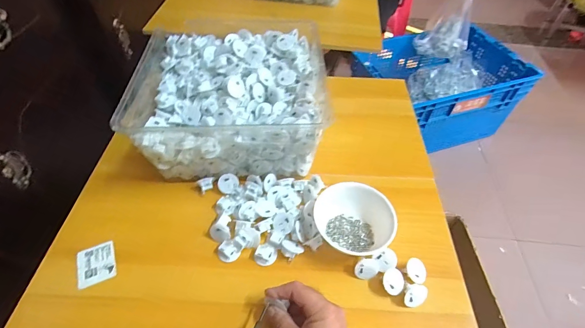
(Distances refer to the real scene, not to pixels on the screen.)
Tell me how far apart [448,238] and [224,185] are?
0.36 meters

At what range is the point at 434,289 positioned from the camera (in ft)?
1.51

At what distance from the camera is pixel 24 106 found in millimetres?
539

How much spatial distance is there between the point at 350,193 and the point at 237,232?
18.1cm

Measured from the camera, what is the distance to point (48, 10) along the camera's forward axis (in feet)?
1.71

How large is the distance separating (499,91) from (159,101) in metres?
1.02

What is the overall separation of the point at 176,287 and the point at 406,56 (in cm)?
117.4

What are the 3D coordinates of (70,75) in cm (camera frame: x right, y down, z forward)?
(-41.2, -16.4, 60.1)

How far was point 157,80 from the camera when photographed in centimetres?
56.8

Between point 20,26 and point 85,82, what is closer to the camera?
point 20,26

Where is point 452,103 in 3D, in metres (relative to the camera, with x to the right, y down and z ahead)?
(0.492, -0.188, 0.999)

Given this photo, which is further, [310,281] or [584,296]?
[584,296]

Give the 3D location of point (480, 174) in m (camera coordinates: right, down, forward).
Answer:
(0.725, 0.042, 1.253)

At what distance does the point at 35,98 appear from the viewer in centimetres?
55.0

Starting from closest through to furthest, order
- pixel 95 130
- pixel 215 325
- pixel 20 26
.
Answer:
pixel 215 325 → pixel 20 26 → pixel 95 130

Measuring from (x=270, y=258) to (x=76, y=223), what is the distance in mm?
308

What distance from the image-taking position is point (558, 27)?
1615mm

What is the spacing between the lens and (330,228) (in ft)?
1.62

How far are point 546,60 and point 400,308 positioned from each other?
1941 mm

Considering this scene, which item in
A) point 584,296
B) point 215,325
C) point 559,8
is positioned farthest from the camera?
point 559,8

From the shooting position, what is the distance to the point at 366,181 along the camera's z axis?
1.795 feet

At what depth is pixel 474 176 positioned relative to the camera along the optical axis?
126.5 cm

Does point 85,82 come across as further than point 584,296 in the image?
No
